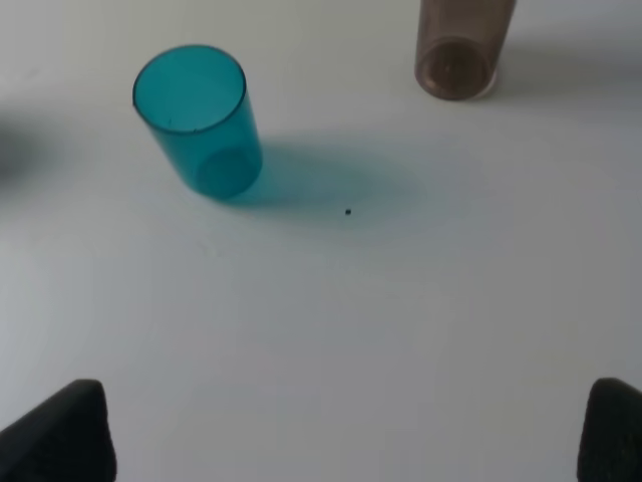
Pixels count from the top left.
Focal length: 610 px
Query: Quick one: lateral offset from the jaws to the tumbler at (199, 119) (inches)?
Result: That's 3.4 in to the left.
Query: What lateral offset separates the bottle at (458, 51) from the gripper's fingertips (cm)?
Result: Probably 10.7 cm to the right.
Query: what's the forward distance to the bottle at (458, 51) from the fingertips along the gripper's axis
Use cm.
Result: Looks like 36.2 cm.
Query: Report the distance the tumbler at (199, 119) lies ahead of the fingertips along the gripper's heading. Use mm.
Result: 368 mm in the pointing direction.
